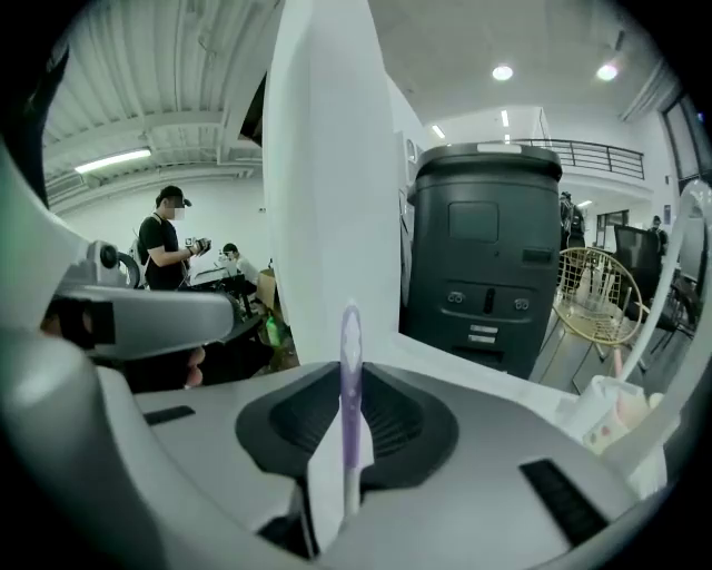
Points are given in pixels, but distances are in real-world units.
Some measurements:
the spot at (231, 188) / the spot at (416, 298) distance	4.229 m
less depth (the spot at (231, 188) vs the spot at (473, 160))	the spot at (473, 160)
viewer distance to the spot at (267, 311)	1.489 m
